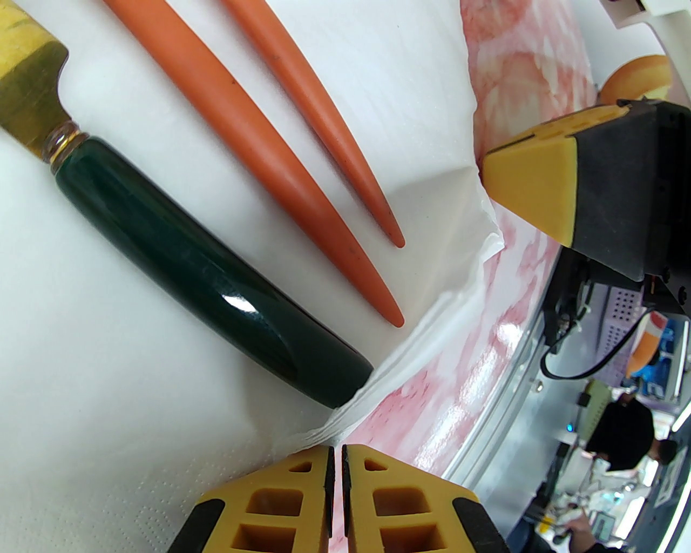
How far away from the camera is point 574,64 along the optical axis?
0.241 m

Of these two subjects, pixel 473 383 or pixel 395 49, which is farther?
pixel 473 383

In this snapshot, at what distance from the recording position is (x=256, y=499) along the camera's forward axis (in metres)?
0.066

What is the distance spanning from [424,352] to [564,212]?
64 mm

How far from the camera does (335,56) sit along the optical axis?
0.228 feet

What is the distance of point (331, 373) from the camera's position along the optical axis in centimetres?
7.2

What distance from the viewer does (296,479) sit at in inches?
2.78

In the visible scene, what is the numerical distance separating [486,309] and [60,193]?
150mm

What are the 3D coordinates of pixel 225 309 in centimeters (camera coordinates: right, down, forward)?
(-1.8, 0.5, 5.7)

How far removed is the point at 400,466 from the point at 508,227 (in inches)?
4.52

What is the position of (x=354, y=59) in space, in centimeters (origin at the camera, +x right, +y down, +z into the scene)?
(0.4, -5.1, 7.3)

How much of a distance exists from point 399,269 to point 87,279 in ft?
0.244

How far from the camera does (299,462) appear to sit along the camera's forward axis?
77mm

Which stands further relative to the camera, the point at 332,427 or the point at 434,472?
the point at 434,472

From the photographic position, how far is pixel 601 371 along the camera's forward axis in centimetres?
61.2

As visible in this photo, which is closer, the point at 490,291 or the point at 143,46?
the point at 143,46

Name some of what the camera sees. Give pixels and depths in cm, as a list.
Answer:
- paper napkin (135, 404): 5.6 cm
- knife (205, 270): 5.4 cm

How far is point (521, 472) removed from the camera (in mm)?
309
